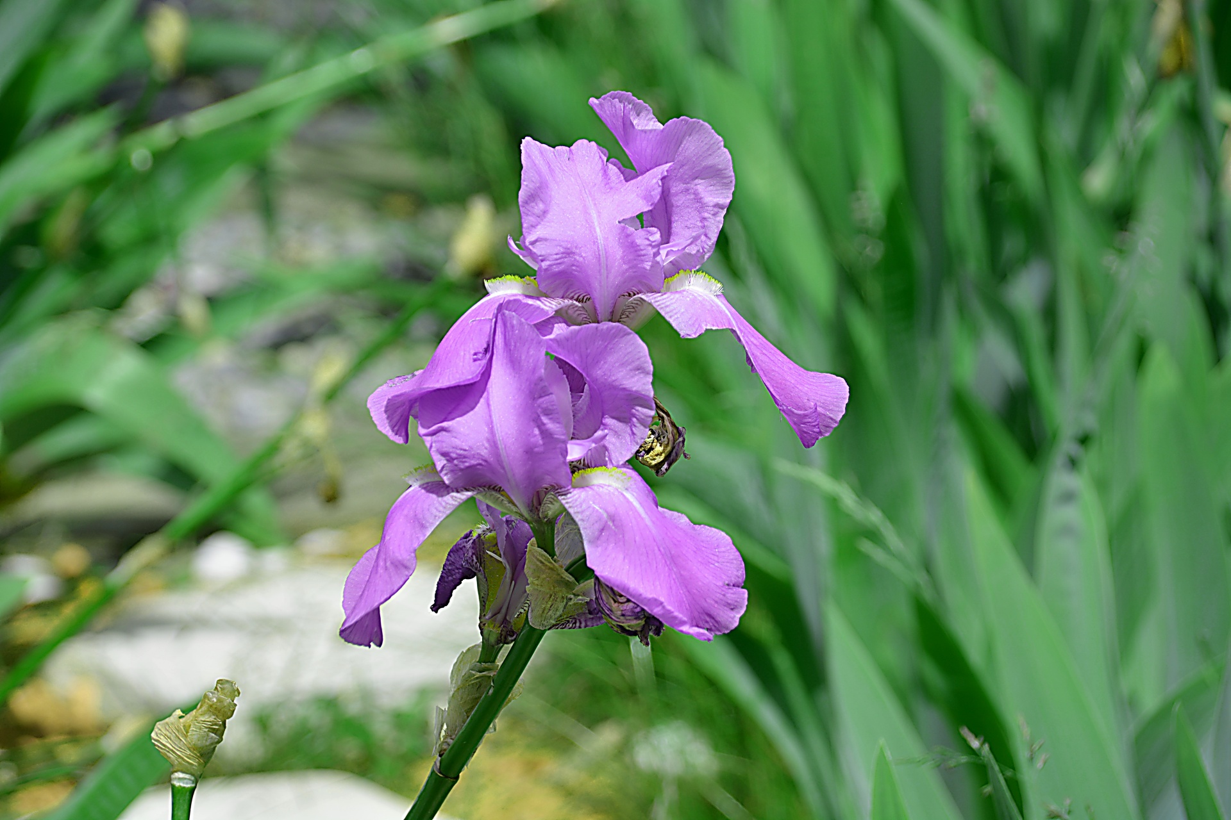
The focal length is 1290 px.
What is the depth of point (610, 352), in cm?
29.3
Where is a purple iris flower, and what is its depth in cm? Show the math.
Position in the image: (623, 257)
Endpoints: (379, 390), (845, 382)
Size in pixels = sqrt((845 - 379)^2 + (390 - 382)^2) = 466 px
Real size ≈ 11.5 cm
Depth = focal length * real size / size in pixels = 1290 * 11.5 / 466 = 31.8 cm
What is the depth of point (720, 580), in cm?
28.3
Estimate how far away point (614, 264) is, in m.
0.320
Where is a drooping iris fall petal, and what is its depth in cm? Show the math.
Position in the image: (763, 358)
Endpoints: (667, 282), (837, 422)
Size in pixels = sqrt((837 - 667)^2 + (422 - 282)^2) = 220 px
Real size ≈ 5.3 cm
Depth = focal length * real size / size in pixels = 1290 * 5.3 / 220 = 31.1 cm
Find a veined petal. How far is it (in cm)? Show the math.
Position in the image: (500, 419)
Endpoints: (492, 485), (515, 314)
Size in pixels = sqrt((515 - 492)^2 + (485 - 314)^2) = 173 px
Real size ≈ 4.0 cm
Depth = focal length * real size / size in pixels = 1290 * 4.0 / 173 = 29.8 cm
